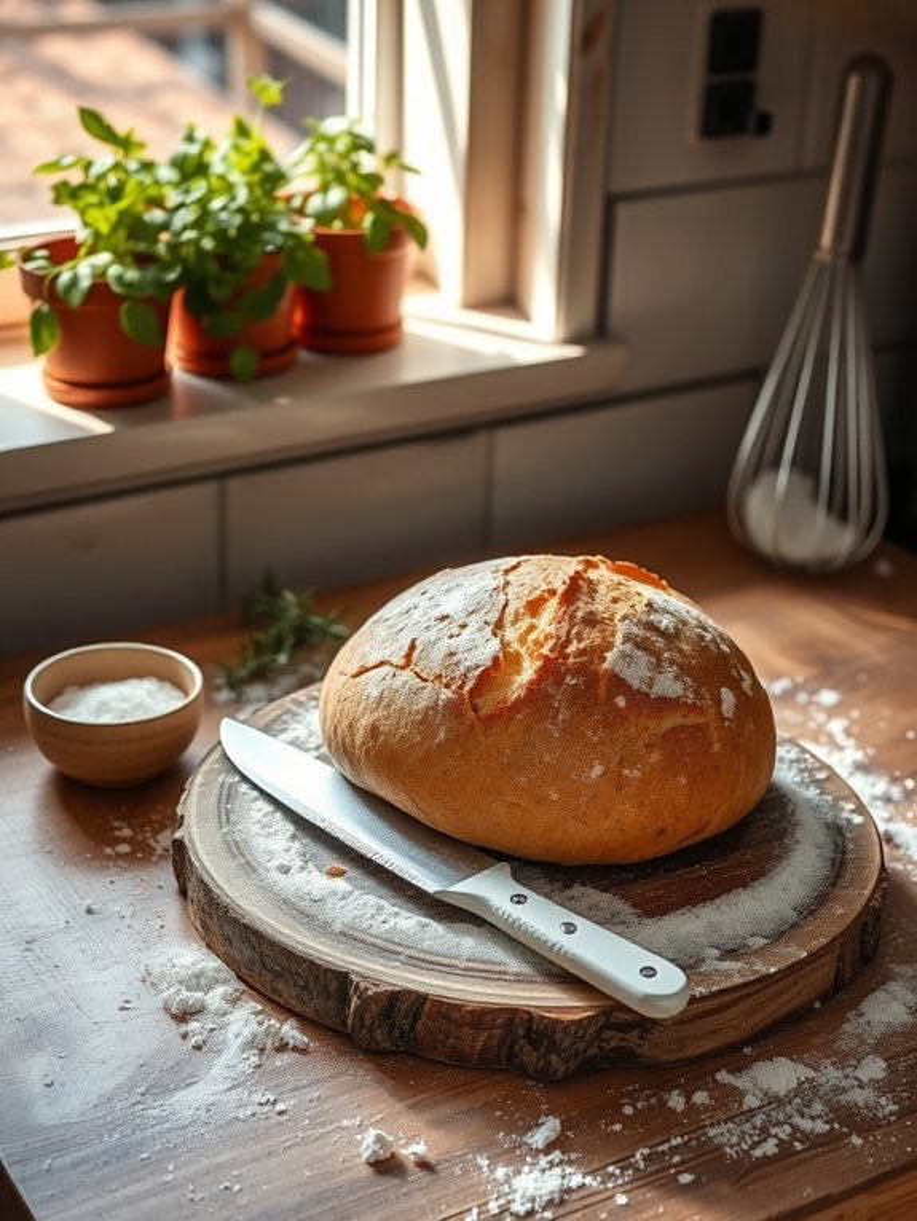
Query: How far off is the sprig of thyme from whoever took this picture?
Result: Approximately 1.42 m.
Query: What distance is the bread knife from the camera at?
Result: Approximately 1.17 m.
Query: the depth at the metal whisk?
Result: Approximately 1.65 m.
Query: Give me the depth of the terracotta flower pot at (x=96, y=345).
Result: Approximately 1.41 m.
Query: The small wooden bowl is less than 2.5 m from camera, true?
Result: Yes.
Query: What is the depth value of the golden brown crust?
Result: Approximately 1.16 m.
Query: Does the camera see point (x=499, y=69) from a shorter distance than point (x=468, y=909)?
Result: No.
